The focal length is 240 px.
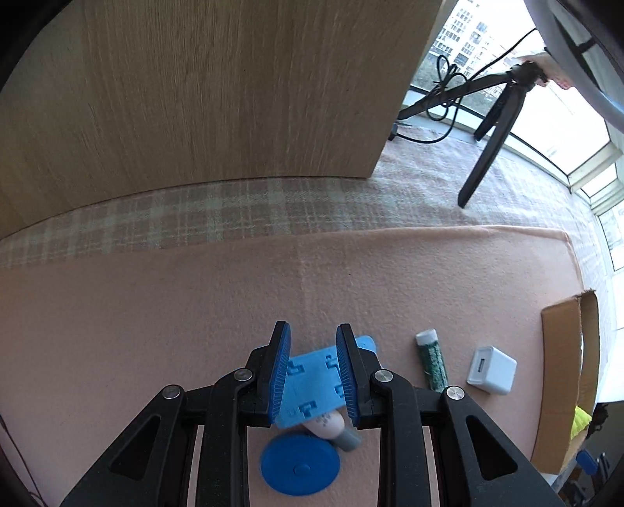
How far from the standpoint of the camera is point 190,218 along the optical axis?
16.2cm

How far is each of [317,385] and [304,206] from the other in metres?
0.128

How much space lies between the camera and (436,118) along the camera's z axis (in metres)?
0.287

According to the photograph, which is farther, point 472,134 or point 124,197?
point 472,134

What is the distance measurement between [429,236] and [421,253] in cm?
2.2

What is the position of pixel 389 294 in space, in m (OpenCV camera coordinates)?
(0.057, 0.023, 0.172)

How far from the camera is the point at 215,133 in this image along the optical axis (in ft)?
0.481

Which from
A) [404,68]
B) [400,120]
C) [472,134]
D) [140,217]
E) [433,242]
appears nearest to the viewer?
[404,68]

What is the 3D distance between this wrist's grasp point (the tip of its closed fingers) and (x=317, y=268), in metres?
0.049

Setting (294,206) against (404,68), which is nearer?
(404,68)

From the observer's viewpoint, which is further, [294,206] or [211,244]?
[294,206]

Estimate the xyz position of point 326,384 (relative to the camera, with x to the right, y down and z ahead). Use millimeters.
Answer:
(8, 67, 123)

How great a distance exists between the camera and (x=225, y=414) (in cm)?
5.4

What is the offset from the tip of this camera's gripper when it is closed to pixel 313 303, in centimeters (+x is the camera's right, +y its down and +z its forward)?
(0.1, -0.8, 2.8)

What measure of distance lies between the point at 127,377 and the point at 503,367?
29.6 centimetres

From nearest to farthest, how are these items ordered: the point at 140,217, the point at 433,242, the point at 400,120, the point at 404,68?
the point at 404,68 → the point at 140,217 → the point at 433,242 → the point at 400,120

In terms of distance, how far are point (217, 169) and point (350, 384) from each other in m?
0.176

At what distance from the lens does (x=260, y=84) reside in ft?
0.397

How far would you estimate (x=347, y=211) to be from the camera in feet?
0.628

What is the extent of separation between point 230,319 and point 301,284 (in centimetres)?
5.3

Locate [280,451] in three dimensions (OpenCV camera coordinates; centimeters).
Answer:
(-1.9, 11.0, 11.0)

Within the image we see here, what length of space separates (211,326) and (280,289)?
52 millimetres

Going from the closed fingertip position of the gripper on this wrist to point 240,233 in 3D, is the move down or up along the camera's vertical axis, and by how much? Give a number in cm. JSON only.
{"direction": "up", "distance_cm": 5.7}

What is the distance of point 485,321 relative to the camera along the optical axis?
184 millimetres

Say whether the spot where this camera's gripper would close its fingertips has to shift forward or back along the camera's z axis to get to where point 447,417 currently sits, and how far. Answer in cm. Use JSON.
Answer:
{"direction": "back", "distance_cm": 7.5}

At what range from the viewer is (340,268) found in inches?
6.73

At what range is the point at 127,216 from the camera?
15.1cm
